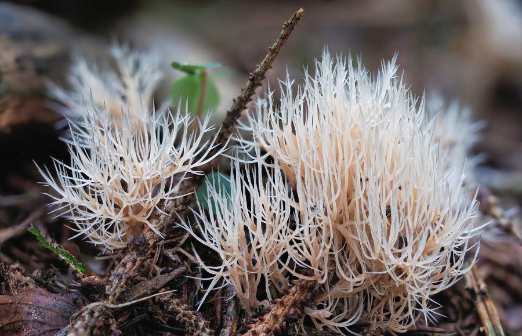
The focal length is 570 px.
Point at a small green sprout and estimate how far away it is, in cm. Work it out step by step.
Position in the image: (58, 250)
Opposite edges: (28, 227), (86, 272)
Apparent size = sqrt((86 - 28)^2 + (272 - 227)^2) = 73 px
Real size: about 1.5 cm
Depth = focal length * real size / apparent size = 570 * 1.5 / 73 = 11.7 cm
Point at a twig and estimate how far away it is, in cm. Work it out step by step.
Position in the image: (196, 180)
Opposite edges: (110, 301), (303, 11)
Apparent size = sqrt((303 - 110)^2 + (301 - 11)^2) = 348 px
Real size: about 7.8 cm
Depth = focal length * real size / apparent size = 570 * 7.8 / 348 = 12.8 cm
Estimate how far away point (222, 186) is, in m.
0.138
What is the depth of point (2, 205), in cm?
17.0
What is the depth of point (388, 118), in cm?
12.4
